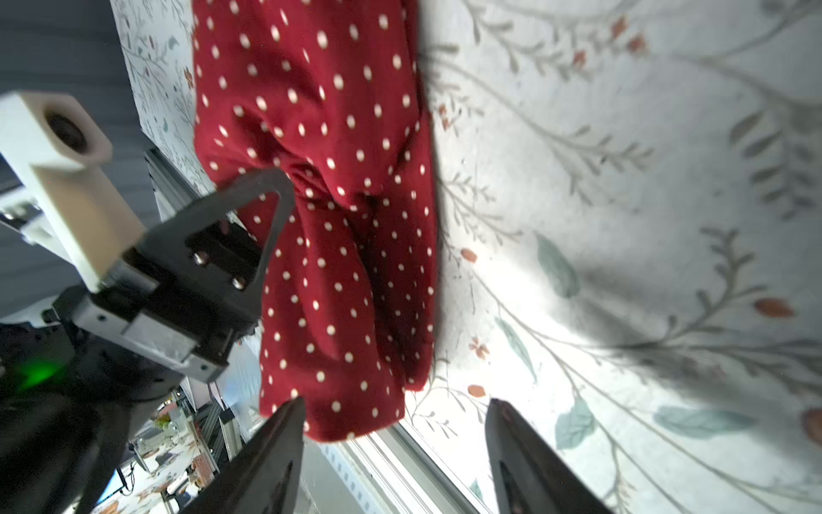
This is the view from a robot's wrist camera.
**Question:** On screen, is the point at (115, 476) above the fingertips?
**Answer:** no

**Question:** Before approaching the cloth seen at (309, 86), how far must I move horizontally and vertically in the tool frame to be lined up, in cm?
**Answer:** 3.8 cm to the left, then 9.2 cm up

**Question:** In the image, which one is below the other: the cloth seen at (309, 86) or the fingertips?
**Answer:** the fingertips

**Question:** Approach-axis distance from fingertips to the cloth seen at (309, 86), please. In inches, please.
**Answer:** 2.7 in

